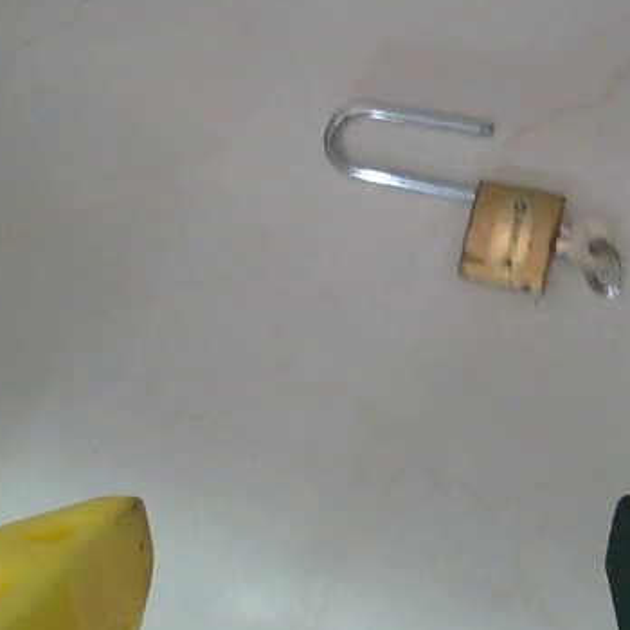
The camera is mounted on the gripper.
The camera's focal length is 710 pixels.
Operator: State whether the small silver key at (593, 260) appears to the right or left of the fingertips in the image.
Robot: Right
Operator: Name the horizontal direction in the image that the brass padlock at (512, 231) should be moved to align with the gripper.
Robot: Left
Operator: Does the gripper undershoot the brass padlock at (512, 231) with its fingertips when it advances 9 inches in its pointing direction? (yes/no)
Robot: No
